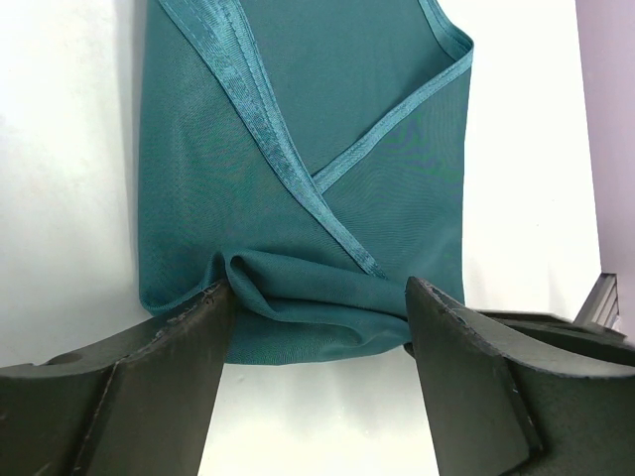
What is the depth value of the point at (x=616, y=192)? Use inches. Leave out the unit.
25.6

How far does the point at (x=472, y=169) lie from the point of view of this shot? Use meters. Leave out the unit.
0.313

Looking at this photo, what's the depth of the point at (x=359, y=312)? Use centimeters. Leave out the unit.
19.3

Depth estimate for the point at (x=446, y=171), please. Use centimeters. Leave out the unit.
27.5

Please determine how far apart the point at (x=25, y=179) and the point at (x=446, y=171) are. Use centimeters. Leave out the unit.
24.2

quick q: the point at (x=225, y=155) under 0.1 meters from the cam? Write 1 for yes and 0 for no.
0

